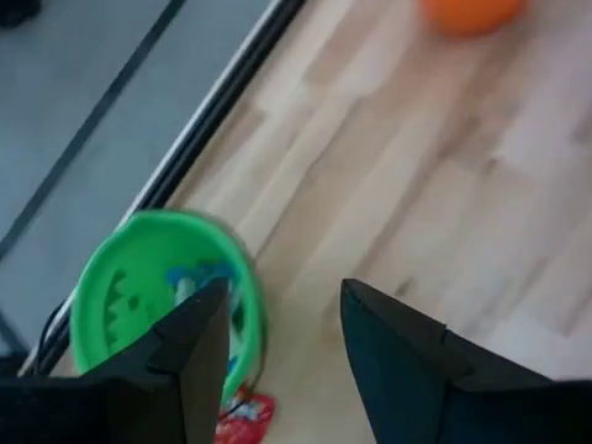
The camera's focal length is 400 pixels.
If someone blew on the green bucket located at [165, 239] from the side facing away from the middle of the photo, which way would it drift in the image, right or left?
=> Right
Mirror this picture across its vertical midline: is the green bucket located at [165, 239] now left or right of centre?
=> Right
